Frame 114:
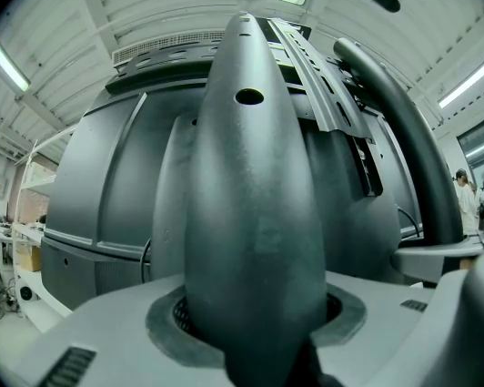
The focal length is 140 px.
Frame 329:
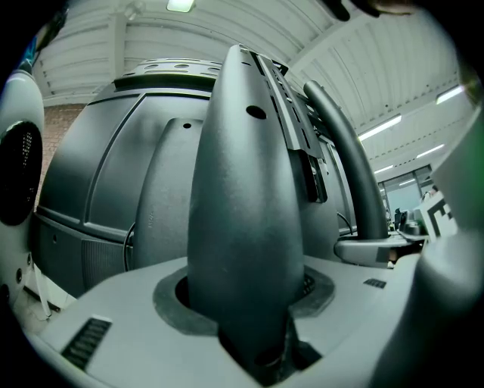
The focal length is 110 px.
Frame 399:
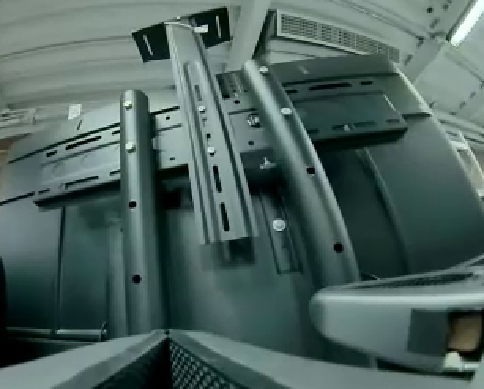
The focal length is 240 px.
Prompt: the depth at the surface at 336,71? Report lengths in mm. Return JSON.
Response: {"value_mm": 452}

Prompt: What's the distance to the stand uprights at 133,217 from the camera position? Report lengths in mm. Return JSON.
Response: {"value_mm": 248}

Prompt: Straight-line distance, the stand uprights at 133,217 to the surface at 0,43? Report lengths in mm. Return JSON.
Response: {"value_mm": 1983}

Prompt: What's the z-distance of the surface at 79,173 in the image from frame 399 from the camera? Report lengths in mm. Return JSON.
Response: {"value_mm": 336}

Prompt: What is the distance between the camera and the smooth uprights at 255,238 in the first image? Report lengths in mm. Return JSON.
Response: {"value_mm": 53}

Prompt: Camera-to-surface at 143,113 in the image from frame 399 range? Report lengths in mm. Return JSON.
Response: {"value_mm": 336}

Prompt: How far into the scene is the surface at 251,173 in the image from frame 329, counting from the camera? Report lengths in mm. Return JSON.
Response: {"value_mm": 69}

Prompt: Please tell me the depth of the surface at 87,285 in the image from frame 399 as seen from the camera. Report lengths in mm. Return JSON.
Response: {"value_mm": 330}

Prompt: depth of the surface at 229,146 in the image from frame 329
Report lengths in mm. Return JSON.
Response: {"value_mm": 73}

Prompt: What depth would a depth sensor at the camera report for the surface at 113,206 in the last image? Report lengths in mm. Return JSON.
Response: {"value_mm": 398}

